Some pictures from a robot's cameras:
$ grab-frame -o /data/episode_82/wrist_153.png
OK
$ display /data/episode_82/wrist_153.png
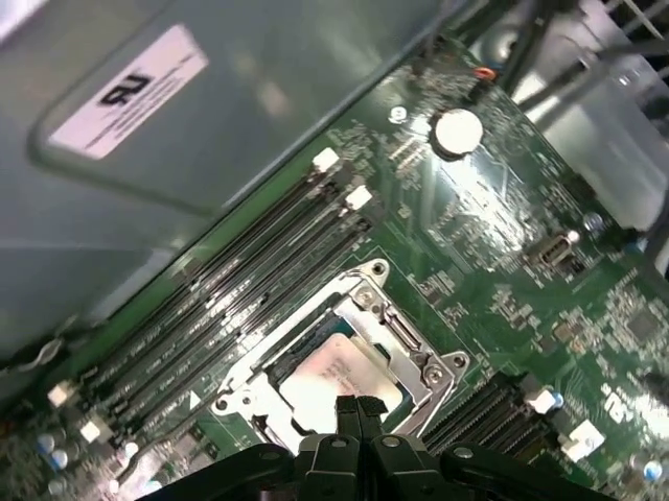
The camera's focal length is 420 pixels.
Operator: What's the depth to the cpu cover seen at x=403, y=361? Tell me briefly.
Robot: 181 millimeters.
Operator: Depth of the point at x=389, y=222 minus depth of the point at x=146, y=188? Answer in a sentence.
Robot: Depth difference is 75 millimeters.
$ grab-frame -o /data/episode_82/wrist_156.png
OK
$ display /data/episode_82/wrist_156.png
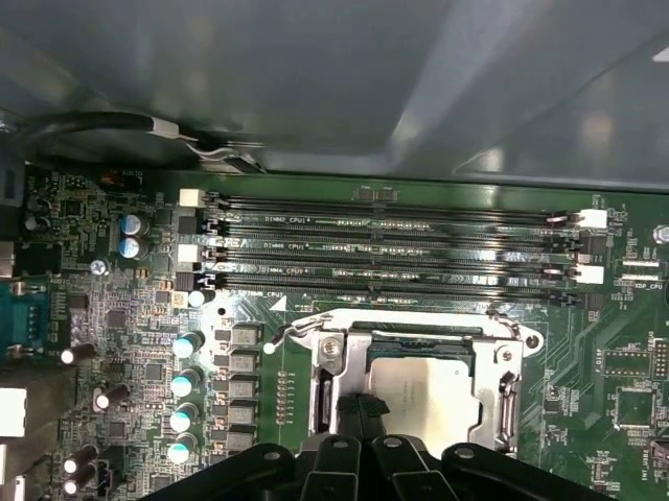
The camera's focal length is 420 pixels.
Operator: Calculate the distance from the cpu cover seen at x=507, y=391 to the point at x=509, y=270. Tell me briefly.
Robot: ~48 millimeters
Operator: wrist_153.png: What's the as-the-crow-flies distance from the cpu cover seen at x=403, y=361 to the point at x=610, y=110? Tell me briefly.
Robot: Just about 159 millimeters.
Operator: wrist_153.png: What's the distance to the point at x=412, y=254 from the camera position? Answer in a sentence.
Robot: The depth is 187 millimeters.
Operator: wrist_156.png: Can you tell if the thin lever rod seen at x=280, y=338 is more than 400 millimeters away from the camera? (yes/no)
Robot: No.
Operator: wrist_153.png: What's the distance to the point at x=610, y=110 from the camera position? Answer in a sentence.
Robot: I'd estimate 200 millimeters.
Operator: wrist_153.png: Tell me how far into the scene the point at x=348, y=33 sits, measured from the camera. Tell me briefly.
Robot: Close to 123 millimeters.
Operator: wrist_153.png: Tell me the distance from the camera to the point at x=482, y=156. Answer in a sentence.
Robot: That's 187 millimeters.
